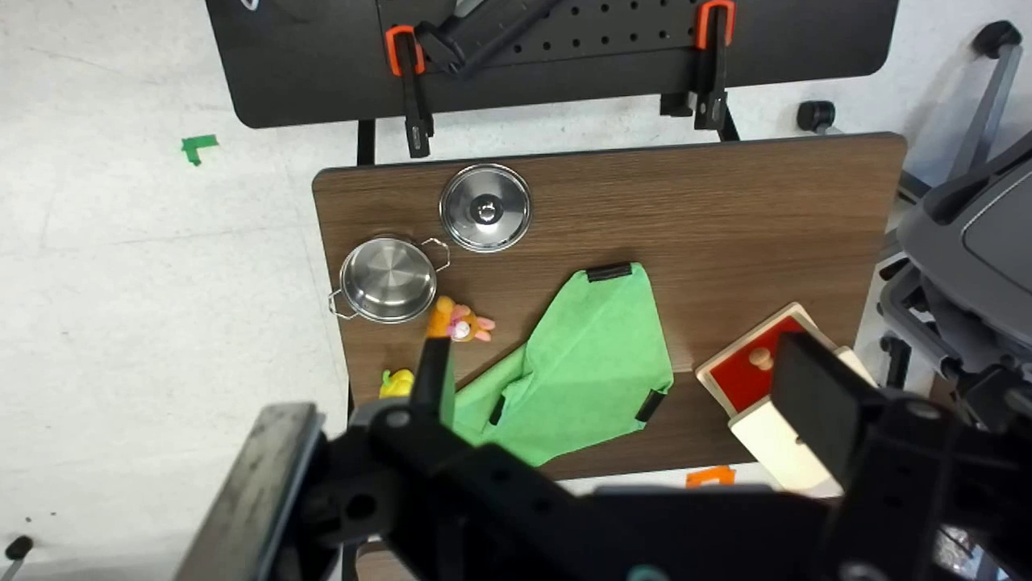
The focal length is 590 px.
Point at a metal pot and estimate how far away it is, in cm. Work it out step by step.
Position in the image: (388, 280)
Opposite edges: (340, 277), (436, 282)
Span in the image = √((436 − 340)² + (282 − 277)²) = 96 px
True span ≈ 10.7 cm
Depth = focal length × true span / span in the image = 590 × 10.7 / 96 = 65.8 cm
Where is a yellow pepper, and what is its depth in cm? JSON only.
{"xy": [396, 383], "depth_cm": 72.6}
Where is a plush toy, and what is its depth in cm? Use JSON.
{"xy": [457, 322], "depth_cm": 69.3}
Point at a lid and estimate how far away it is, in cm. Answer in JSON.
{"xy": [486, 209], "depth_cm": 65.4}
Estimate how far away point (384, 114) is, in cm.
60.0
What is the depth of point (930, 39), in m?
1.304
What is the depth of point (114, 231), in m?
1.320
